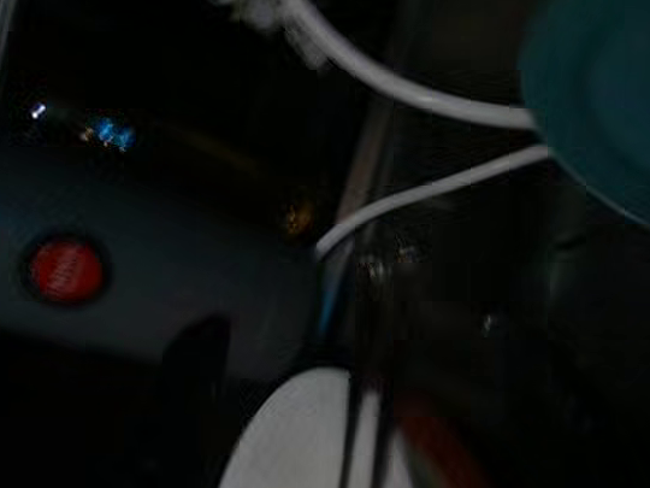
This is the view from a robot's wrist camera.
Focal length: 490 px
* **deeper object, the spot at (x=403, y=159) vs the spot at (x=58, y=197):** spot at (x=403, y=159)
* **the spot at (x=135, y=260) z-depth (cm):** 29.6
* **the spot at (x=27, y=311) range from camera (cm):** 28.0
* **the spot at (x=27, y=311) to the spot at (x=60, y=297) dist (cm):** 2.1
